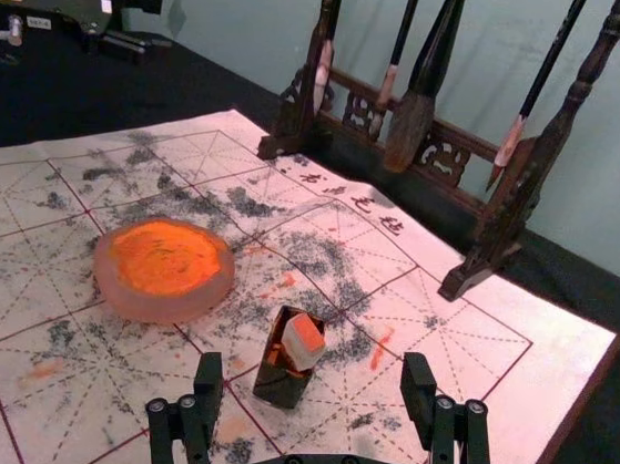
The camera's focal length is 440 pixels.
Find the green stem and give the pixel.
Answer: I'd need a view that shows the green stem, and this one doesn't.
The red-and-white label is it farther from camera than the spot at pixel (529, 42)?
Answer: I'd need a view that shows the red-and-white label, and this one doesn't.
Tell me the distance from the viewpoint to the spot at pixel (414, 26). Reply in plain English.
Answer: Somewhere near 0.488 m.
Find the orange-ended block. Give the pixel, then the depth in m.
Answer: (303, 342), 0.191 m
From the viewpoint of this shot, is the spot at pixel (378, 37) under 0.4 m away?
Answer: no
